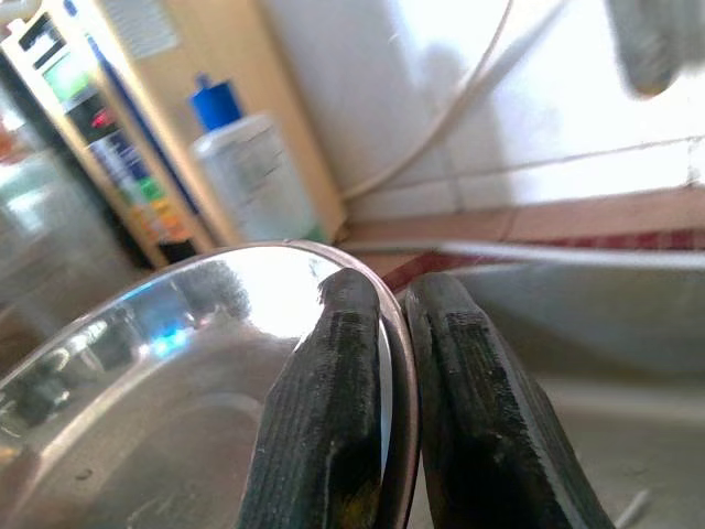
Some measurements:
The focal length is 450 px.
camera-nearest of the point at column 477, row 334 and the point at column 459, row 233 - the point at column 477, row 334
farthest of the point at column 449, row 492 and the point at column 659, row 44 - the point at column 659, row 44
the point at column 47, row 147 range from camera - 37.0 centimetres
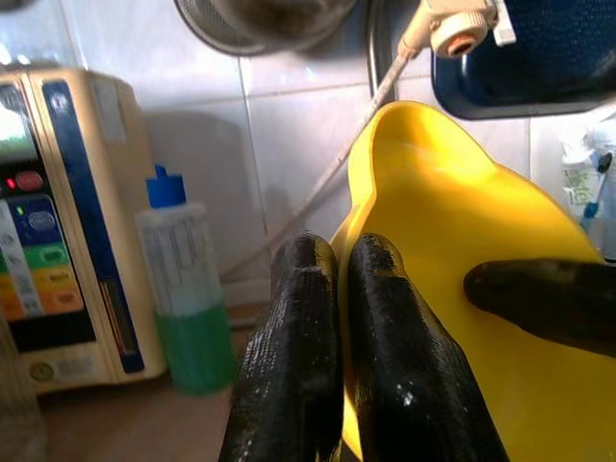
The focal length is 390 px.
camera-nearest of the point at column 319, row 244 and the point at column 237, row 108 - the point at column 319, row 244
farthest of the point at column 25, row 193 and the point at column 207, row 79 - the point at column 207, row 79
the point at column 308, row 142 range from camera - 50.5 centimetres
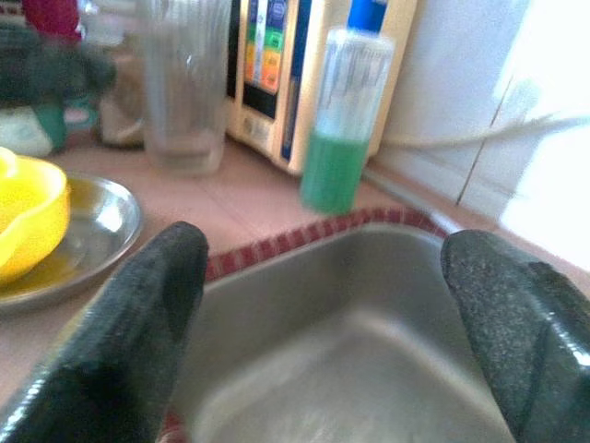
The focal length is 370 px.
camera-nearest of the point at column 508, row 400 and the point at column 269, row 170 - the point at column 508, row 400
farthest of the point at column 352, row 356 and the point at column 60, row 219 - the point at column 352, row 356
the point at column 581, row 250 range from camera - 37.9 centimetres
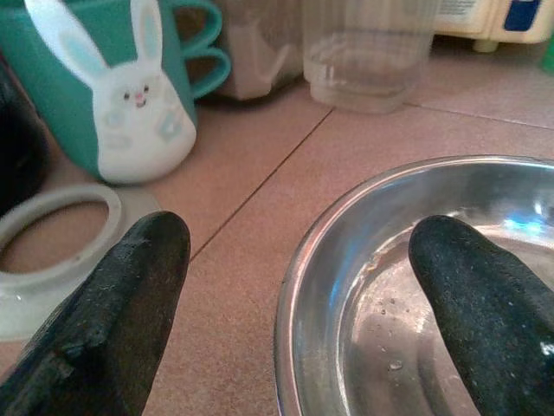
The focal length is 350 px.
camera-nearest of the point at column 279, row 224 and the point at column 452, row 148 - the point at column 279, row 224
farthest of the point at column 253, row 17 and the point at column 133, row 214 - the point at column 253, row 17
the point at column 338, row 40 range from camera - 22.8 centimetres
